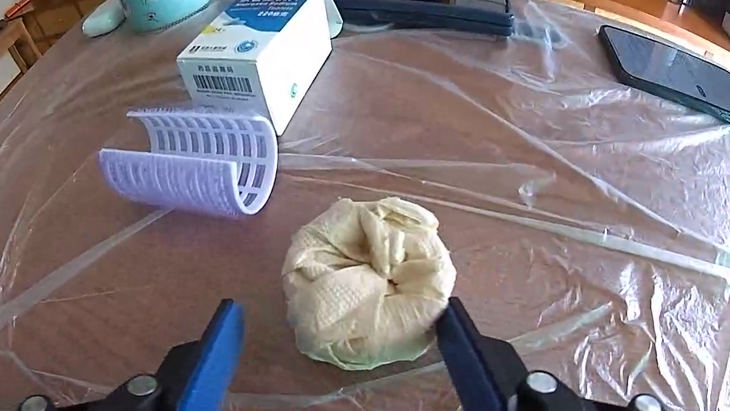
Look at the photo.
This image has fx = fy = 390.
Operator: is the crumpled cream paper wad at pixel (368, 282) over 90 mm wide
Robot: No
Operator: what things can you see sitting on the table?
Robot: there's a crumpled cream wad, a curved light purple slotted plastic piece, a white and blue box with a barcode, a dark phone, a black object at the back and part of a teal item with a pale rounded thing beside it.
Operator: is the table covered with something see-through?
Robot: yes, clear plastic
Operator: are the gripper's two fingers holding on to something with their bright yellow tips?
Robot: the finger tips are blue and dark, not yellow, and they're open rather than gripping anything.
